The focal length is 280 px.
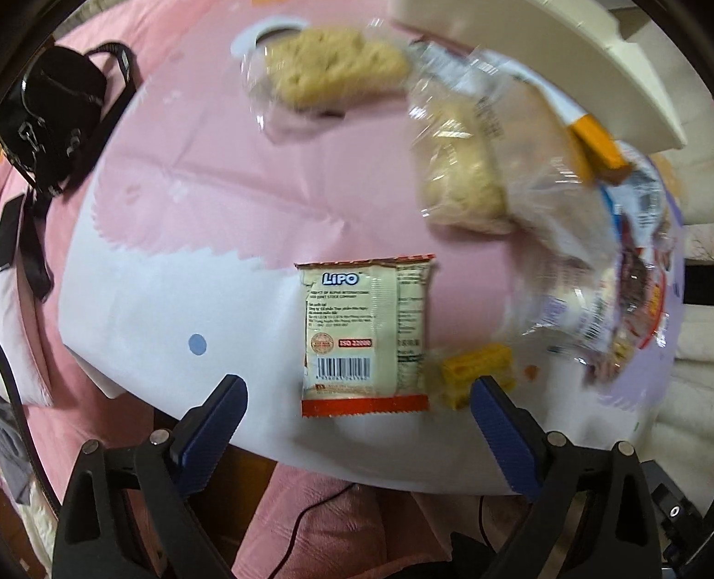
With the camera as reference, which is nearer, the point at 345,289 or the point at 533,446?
the point at 533,446

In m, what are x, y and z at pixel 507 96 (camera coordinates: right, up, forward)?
(0.074, 0.097, 0.102)

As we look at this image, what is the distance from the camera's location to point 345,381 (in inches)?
5.88

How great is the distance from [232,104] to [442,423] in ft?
0.810

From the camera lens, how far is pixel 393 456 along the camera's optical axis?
0.497 feet

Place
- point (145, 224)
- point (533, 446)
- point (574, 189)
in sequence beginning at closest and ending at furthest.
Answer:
1. point (533, 446)
2. point (574, 189)
3. point (145, 224)

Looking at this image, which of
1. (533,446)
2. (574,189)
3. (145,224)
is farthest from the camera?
(145,224)

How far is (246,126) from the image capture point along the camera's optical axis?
0.148m

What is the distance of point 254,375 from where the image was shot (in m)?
0.147

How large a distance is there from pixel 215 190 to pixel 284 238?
2.14 inches

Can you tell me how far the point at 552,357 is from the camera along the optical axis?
160 millimetres

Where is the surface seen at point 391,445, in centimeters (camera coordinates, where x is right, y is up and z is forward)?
(2.1, -9.3, 15.1)

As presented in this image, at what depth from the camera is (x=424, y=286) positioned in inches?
6.05

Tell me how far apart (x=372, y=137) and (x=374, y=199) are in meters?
0.041

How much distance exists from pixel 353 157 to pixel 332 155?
13 millimetres

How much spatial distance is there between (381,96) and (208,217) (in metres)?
0.130

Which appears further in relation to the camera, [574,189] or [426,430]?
[426,430]

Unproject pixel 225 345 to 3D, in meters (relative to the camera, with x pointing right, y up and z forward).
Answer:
(-0.075, -0.031, 0.146)

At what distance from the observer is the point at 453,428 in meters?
0.154

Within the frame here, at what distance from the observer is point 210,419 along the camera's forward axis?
7.4 centimetres

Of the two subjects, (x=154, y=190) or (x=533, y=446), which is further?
(x=154, y=190)

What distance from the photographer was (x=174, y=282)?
144mm

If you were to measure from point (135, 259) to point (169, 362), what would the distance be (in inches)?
2.80
